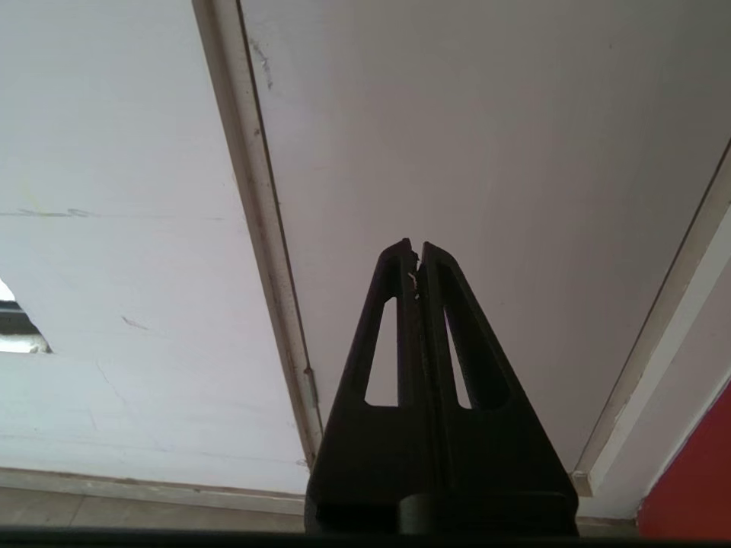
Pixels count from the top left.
**How far is pixel column 206, row 129 away from pixel column 349, row 114?
A: 0.457m
B: 0.266m
C: 0.155m**
C

**distance camera pixel column 47, row 205
A: 0.633m
B: 1.018m**
A

**Any idea how far pixel column 274, row 131 is from pixel column 157, row 281?
A: 0.603m
B: 0.290m**
B

**More than 0.4m between the camera and pixel column 274, row 131?
A: No
B: Yes**
B

**What's the camera's distance to pixel column 206, row 129?
A: 1.638m
B: 0.308m
C: 0.537m
D: 0.938m**
C

**With pixel column 157, row 281 as zero, what's the depth of pixel column 233, row 367?
A: 0.114m
B: 0.065m**
A

**Please tell me the depth of pixel column 349, row 114 as seen from the camera.
A: 0.539m
B: 0.991m**
A

